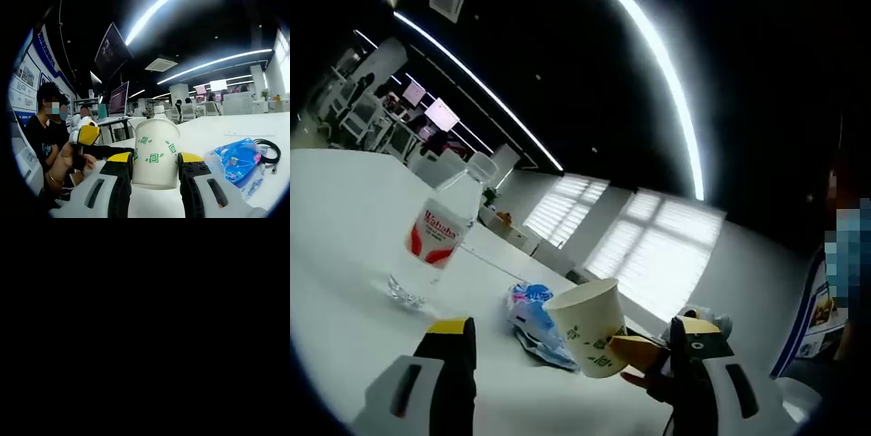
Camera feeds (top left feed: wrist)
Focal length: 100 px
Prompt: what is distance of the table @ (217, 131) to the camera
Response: 46.1 cm

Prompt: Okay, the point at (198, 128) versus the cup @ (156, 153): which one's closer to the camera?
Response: the cup @ (156, 153)

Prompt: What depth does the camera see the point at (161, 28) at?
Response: 175.1 cm

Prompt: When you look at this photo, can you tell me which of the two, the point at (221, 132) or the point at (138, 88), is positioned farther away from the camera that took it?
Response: the point at (138, 88)

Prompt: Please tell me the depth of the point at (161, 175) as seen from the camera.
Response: 8.0 cm

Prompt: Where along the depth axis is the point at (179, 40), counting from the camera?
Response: 223.9 cm

